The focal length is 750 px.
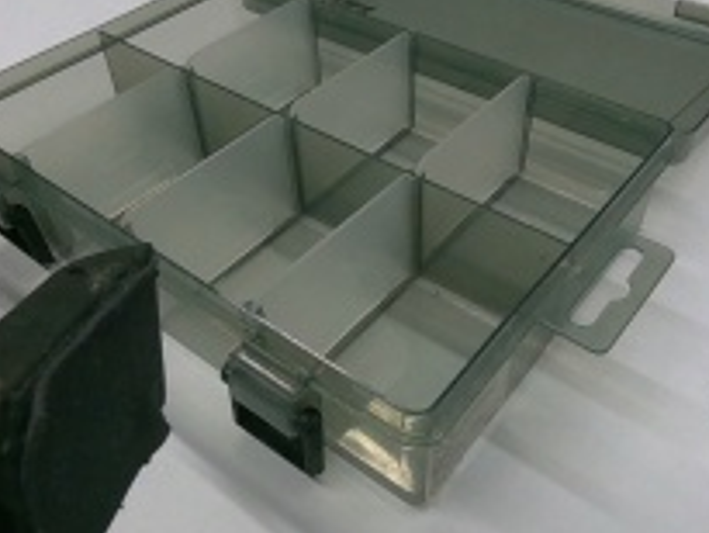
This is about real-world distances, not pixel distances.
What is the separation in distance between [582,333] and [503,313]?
0.044 meters

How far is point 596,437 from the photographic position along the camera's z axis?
0.192 metres

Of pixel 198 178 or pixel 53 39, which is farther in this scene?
pixel 53 39

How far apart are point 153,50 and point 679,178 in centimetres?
20.4

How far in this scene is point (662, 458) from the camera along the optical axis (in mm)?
187

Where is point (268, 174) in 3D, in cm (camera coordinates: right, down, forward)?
(-2.7, -2.9, 23.5)

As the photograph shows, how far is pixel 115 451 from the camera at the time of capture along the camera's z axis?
0.266ft

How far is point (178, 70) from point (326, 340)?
10.7 cm

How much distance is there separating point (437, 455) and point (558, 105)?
0.422 ft

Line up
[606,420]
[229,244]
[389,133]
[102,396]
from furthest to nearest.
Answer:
1. [389,133]
2. [229,244]
3. [606,420]
4. [102,396]

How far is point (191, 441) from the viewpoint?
0.198 m

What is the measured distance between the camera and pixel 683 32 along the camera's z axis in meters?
0.326

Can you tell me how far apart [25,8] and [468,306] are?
0.968ft

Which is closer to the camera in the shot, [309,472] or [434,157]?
[309,472]

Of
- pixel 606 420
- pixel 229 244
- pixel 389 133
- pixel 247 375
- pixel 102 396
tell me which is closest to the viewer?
pixel 102 396

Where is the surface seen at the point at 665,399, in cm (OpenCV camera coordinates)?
(8.3, 3.6, 19.9)

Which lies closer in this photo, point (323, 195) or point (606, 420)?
point (606, 420)

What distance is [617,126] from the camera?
0.745 feet

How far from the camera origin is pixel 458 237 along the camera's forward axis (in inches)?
8.23

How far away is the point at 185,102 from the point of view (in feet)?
0.845

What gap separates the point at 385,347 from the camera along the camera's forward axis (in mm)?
215

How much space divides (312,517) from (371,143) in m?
0.140

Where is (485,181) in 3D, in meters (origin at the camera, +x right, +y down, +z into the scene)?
(0.044, -0.028, 0.248)
